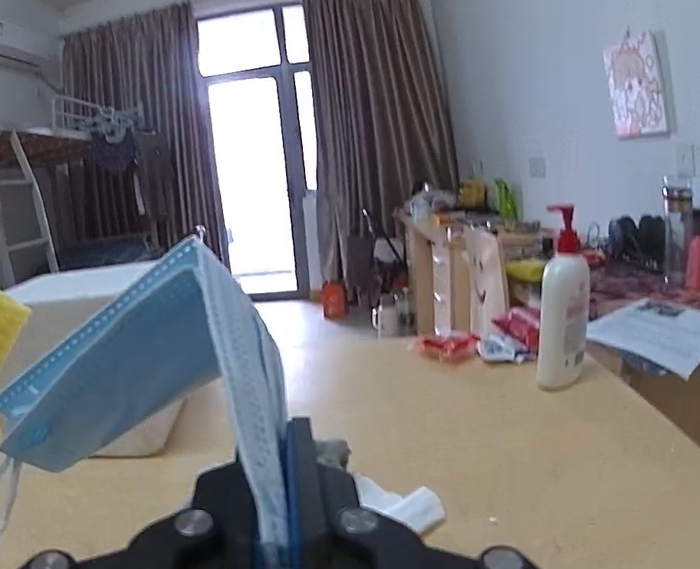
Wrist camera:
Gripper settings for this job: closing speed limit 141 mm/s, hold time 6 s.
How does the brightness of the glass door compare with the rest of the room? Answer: The glass door is overexposed and nearly pure white, while the rest of the room is much dimmer.
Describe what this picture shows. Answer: A black gripper holds a blue disposable face mask over a light wooden table in a dorm-like room with a bunk bed, curtains, a pump bottle and cluttered desks.
Depth to pixel 302,228, please. [centimeters] Reply in plain English. Answer: In this image, the depth of pixel 302,228 is roughly 395 cm.
whether pixel 83,78 is farther from the viewer than the lotion bottle @ 563,315 Answer: Yes.
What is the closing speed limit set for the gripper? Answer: 141 mm/s
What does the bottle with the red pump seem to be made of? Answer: Plastic
